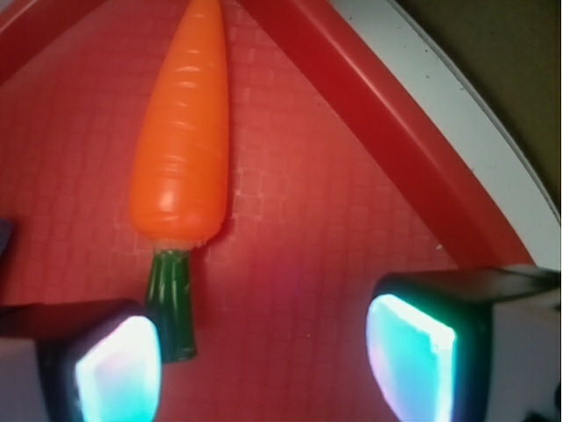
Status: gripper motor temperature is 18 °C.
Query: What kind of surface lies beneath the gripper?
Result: The surface is a red, textured tray with a raised rim.
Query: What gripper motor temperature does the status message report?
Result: 18 °C
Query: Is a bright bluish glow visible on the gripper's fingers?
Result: Yes, a bright bluish glow is visible on the gripper's fingers.
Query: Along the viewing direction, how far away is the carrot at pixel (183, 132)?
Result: roughly 96 millimetres
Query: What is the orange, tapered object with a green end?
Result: A toy carrot
